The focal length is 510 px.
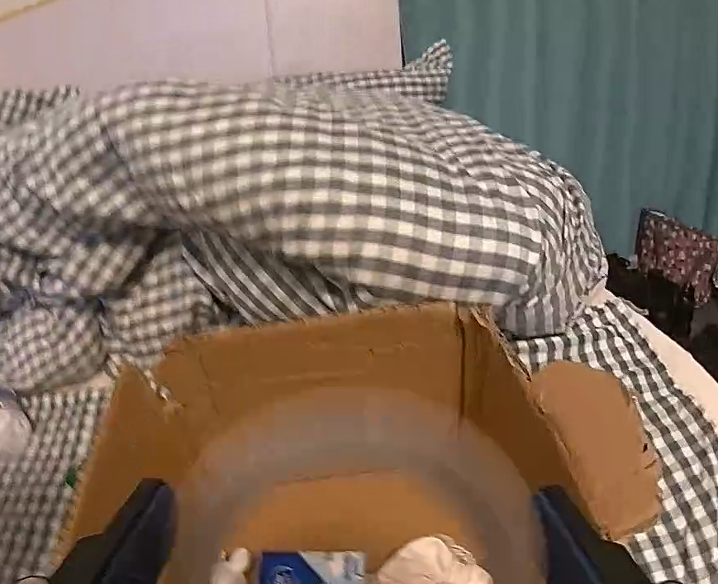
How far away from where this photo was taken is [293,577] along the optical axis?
0.970ft

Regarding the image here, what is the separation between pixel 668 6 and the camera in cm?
129.5

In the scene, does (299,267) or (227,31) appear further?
(227,31)

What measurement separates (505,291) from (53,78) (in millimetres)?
1345

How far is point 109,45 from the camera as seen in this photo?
112.2 centimetres

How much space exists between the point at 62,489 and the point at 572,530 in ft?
1.588

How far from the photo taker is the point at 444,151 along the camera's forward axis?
405 mm

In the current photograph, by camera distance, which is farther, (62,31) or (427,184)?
(62,31)

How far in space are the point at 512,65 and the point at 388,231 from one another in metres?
1.281

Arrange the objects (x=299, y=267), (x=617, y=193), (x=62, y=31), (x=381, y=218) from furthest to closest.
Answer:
(x=617, y=193) > (x=62, y=31) > (x=299, y=267) > (x=381, y=218)

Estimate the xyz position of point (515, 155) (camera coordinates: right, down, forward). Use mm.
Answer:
(145, -130, 454)

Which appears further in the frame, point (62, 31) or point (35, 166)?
point (62, 31)

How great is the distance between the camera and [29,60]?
1.084 metres

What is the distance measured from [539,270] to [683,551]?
0.798ft

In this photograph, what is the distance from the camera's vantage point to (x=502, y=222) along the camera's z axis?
35.9cm

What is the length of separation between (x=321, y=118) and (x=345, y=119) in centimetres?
1.9

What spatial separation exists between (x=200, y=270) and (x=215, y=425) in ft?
0.579

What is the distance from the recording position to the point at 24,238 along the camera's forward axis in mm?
463

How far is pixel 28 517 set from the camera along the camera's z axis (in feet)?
1.238

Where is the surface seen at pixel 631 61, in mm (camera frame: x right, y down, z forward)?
(892, -787, 1399)

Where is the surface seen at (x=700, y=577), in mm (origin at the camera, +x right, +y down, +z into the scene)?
(245, 194, 260)

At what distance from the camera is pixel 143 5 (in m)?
1.090

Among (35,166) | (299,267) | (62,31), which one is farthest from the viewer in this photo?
(62,31)
